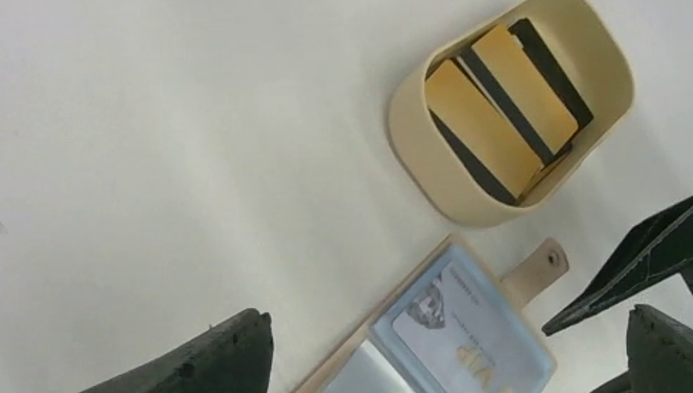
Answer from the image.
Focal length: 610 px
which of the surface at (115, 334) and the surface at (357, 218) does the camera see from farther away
surface at (357, 218)

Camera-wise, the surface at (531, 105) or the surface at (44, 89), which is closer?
surface at (44, 89)

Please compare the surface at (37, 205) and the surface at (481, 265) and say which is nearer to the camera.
surface at (37, 205)

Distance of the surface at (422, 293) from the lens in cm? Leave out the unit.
31

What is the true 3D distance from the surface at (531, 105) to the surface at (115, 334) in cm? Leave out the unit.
27

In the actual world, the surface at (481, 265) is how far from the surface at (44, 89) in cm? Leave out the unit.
22

